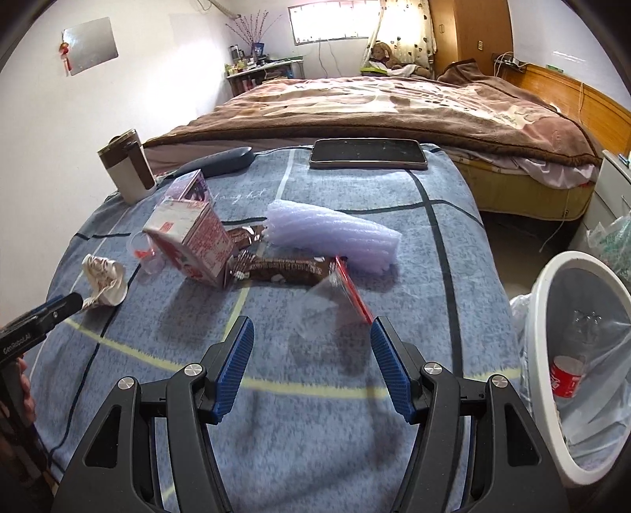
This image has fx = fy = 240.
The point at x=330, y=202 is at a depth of 24 cm.
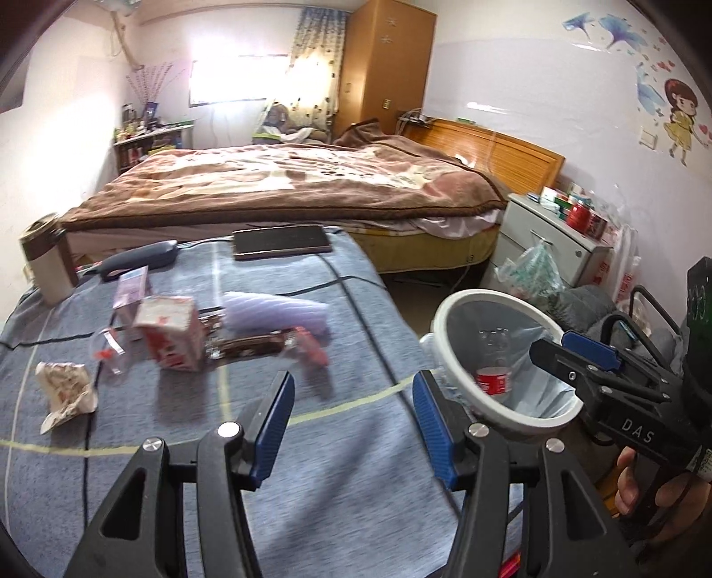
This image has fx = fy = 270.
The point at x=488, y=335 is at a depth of 38 cm.
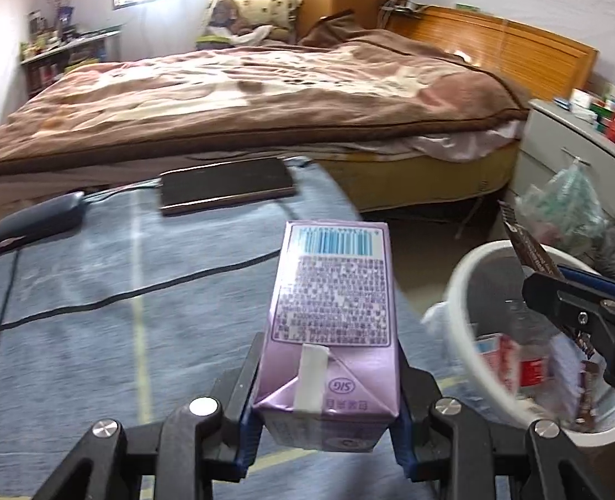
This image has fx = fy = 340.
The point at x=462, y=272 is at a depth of 29 cm.
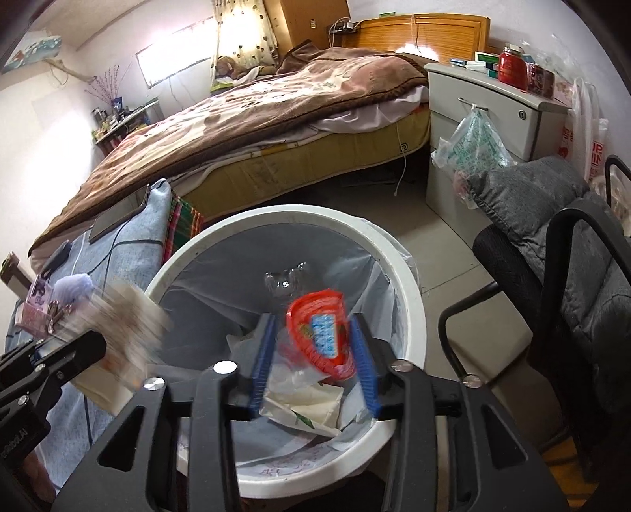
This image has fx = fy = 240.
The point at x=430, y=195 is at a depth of 84 cm.
